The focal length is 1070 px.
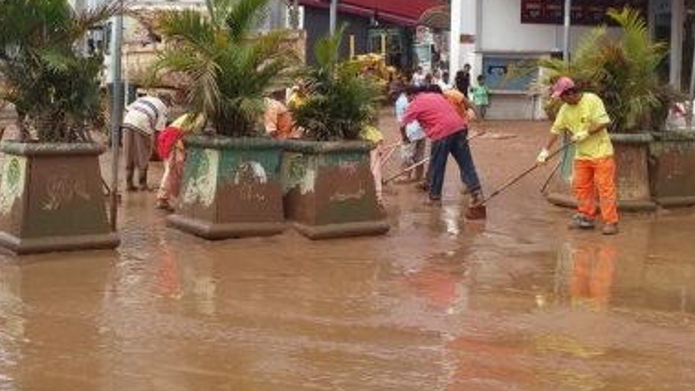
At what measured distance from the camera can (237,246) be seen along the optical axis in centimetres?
894

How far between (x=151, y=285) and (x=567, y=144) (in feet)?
19.9

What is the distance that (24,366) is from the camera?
5.23 metres

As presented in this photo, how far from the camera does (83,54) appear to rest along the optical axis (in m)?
8.58

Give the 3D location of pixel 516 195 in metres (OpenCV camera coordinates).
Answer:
(2.05, 0.00, 13.20)

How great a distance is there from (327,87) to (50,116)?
259 cm

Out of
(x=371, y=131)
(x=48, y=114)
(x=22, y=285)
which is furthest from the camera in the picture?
(x=371, y=131)

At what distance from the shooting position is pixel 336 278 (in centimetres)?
777

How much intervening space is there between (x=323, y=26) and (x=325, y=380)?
124 feet

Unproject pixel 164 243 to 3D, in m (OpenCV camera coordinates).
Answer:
(-1.56, 0.40, 9.02)

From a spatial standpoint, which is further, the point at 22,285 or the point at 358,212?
the point at 358,212

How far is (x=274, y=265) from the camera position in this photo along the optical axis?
26.9 feet

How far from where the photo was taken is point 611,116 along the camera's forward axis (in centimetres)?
1157

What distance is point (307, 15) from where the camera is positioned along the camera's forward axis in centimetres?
4143

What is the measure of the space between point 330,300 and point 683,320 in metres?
2.18

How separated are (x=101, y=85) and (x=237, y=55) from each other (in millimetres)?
1188

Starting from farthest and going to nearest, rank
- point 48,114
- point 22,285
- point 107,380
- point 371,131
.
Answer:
point 371,131
point 48,114
point 22,285
point 107,380

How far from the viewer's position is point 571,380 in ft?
17.4

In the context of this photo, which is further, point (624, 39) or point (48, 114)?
point (624, 39)

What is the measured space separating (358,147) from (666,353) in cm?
424

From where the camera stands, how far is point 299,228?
373 inches

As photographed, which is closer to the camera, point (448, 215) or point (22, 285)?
point (22, 285)

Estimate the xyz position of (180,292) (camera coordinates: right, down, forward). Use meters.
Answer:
(-1.11, 0.65, 7.09)
